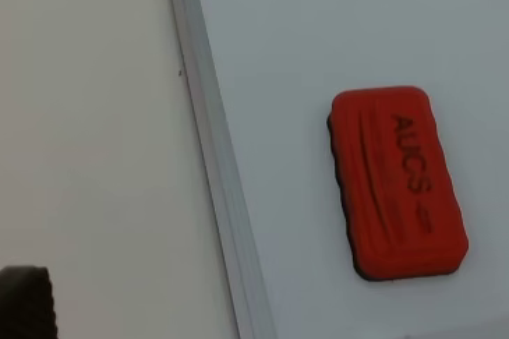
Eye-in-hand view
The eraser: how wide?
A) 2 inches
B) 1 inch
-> A)
